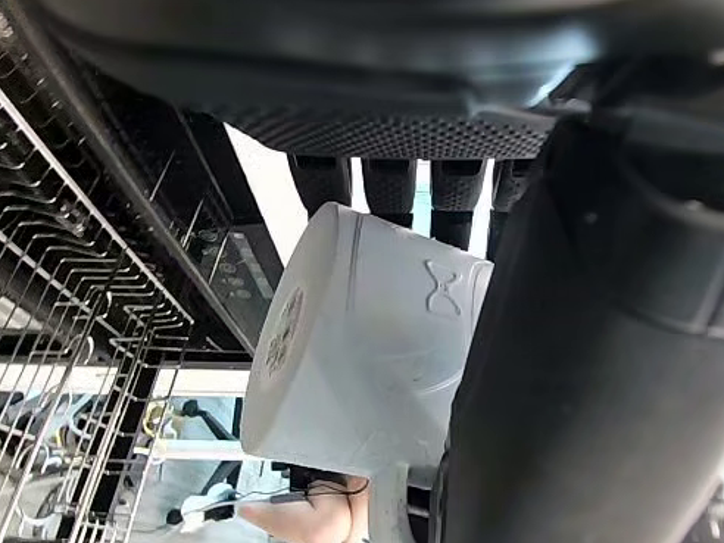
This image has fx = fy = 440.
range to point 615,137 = 42 millimetres.
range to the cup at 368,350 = 100 millimetres.
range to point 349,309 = 101 millimetres.
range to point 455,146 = 86 millimetres.
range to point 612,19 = 39 millimetres.
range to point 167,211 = 390 millimetres.
